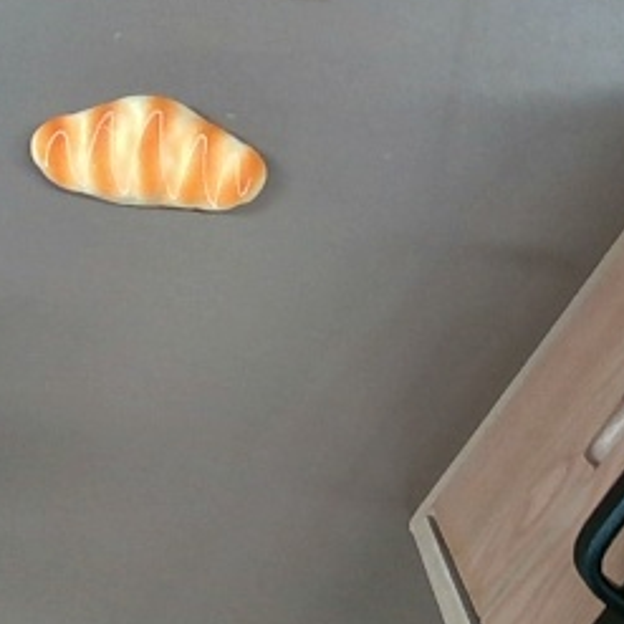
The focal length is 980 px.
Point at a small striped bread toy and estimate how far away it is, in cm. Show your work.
Location: (137, 147)
Edges: (31, 142), (263, 159)
Size in the image = sqrt((263 - 31)^2 + (159 - 142)^2) = 233 px
Real size: about 13.2 cm
Distance = focal length * real size / size in the image = 980 * 13.2 / 233 = 55.5 cm
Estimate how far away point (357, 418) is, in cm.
60.4
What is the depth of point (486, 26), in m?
0.568
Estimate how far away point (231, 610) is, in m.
0.624
